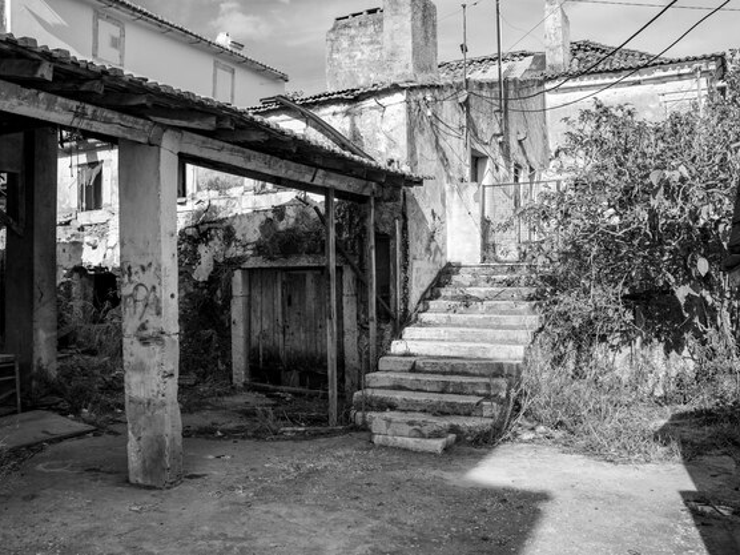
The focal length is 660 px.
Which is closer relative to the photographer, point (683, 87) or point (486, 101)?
point (486, 101)

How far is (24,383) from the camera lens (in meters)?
9.28

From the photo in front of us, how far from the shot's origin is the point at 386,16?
1110 centimetres

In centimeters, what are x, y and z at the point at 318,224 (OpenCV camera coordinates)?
(-83, -86, 1067)

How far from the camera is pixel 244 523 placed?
491 centimetres

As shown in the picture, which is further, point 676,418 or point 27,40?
point 676,418

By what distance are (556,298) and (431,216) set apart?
2404mm

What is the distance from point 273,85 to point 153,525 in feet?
70.7

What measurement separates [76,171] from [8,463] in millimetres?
10030

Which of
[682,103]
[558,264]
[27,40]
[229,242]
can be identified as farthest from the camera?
[682,103]

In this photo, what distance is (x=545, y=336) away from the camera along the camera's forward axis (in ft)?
30.2

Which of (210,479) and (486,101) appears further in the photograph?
(486,101)

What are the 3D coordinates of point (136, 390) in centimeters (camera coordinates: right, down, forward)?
(-204, 99, 574)

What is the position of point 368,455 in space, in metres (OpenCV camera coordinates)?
(-0.02, 1.86, 6.89)

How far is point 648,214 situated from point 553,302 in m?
1.76

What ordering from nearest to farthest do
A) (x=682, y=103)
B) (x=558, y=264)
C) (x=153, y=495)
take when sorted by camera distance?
(x=153, y=495), (x=558, y=264), (x=682, y=103)

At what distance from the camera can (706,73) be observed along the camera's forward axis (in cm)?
1485

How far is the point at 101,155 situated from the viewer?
1435 centimetres

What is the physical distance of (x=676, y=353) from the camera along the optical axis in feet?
29.4

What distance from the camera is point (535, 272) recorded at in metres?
9.88

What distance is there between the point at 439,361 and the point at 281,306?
3681 mm

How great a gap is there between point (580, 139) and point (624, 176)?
0.92 meters

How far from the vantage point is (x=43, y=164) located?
9558 millimetres
